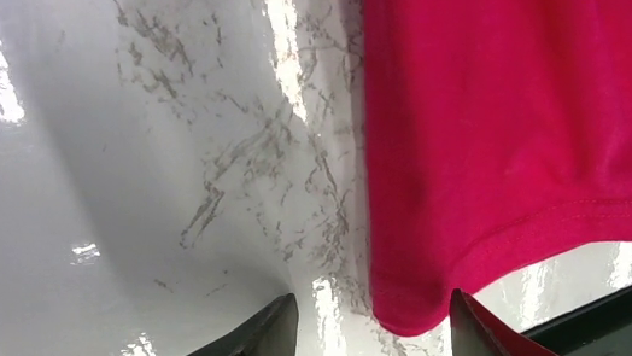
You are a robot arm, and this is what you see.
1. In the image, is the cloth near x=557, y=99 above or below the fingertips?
above
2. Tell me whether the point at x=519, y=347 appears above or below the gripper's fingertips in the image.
below
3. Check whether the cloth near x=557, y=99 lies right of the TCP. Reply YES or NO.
YES
